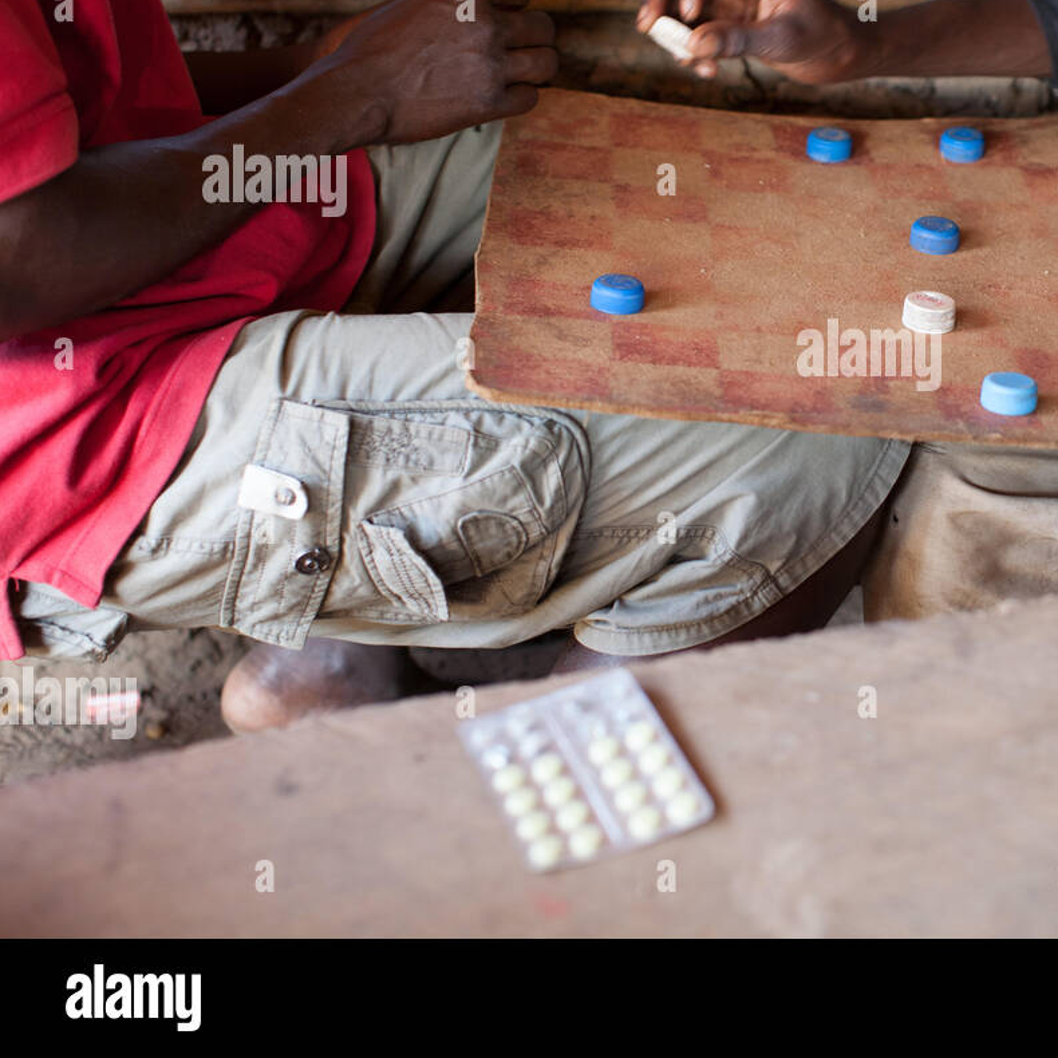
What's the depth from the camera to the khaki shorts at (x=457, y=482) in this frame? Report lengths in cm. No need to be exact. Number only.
120

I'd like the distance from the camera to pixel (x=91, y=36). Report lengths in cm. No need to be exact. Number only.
119

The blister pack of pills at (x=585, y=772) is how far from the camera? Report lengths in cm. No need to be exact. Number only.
94

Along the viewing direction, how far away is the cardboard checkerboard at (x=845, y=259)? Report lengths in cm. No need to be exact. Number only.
126

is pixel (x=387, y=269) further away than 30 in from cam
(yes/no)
yes

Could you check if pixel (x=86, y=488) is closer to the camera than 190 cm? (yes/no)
yes

